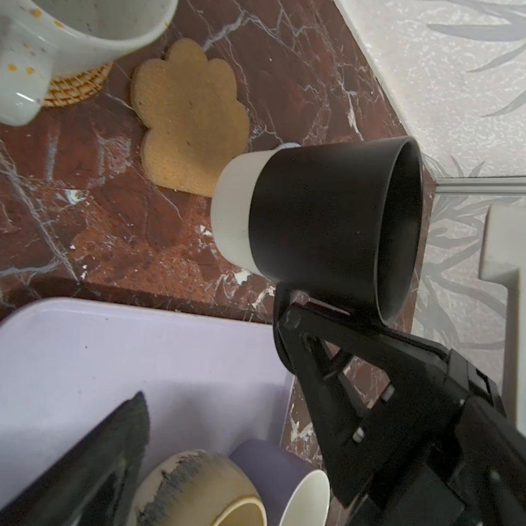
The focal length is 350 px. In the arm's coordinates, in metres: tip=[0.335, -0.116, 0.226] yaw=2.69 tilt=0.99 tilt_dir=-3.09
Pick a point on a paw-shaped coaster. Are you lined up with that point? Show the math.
Paw-shaped coaster: at (191, 118)
Where the gripper would land, going straight down: (39, 300)
Offset right in the picture ≈ 0.115 m
Offset up in the picture ≈ 0.125 m
Picture right, in the arm's axes = (cos(yaw), sin(yaw)) = (cos(2.69), sin(2.69)) = (-0.900, 0.436)
Picture up, in the arm's axes = (-sin(yaw), cos(yaw)) = (-0.436, -0.900)
Move = offset right × picture right + offset up × picture up = 0.115 × (-0.900, 0.436) + 0.125 × (-0.436, -0.900) = (-0.158, -0.062) m
New position = tip + move = (0.335, -0.116) + (-0.158, -0.062) = (0.177, -0.178) m
Length of the move = √((-0.158)² + (-0.062)²) = 0.170 m
Lined up (within 0.02 m)? 0.170 ≥ 0.02, so no
